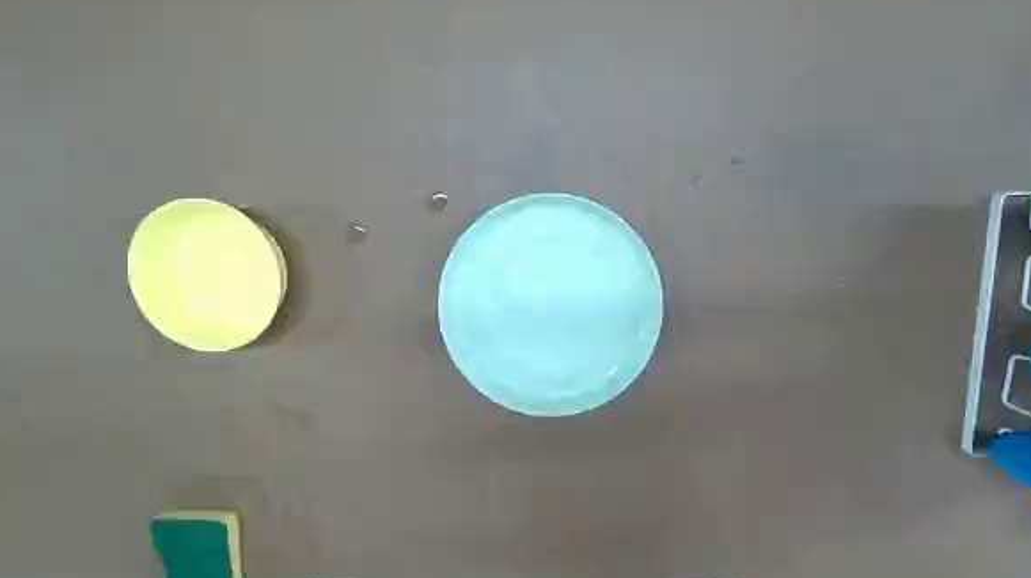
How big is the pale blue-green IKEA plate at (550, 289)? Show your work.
True size ≈ 18.3 cm
Edges: (439, 304), (662, 304)
Size in pixels = 662 - 439 = 223 px
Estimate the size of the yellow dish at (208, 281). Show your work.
True size ≈ 11.7 cm
Edges: (172, 340), (237, 210)
Size in pixels = sqrt((237 - 172)^2 + (340 - 210)^2) = 145 px
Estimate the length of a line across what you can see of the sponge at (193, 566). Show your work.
True size ≈ 6.6 cm
Edges: (166, 568), (240, 564)
Size in pixels = sqrt((240 - 166)^2 + (568 - 564)^2) = 74 px
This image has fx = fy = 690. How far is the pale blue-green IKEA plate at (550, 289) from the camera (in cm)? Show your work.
Depth = focal length * true size / size in pixels = 690 * 18.3 / 223 = 56.6 cm
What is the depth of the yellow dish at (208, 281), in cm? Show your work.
Depth = focal length * true size / size in pixels = 690 * 11.7 / 145 = 55.7 cm
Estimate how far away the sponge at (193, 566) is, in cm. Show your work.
Depth = focal length * true size / size in pixels = 690 * 6.6 / 74 = 61.5 cm
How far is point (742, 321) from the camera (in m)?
0.583
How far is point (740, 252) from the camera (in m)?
0.568
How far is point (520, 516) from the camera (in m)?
0.630
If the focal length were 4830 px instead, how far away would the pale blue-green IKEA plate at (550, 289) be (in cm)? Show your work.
Depth = focal length * true size / size in pixels = 4830 * 18.3 / 223 = 396.4 cm
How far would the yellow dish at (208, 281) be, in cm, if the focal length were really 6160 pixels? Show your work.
Depth = focal length * true size / size in pixels = 6160 * 11.7 / 145 = 497.0 cm
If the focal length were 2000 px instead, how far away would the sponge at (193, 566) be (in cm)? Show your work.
Depth = focal length * true size / size in pixels = 2000 * 6.6 / 74 = 178.4 cm
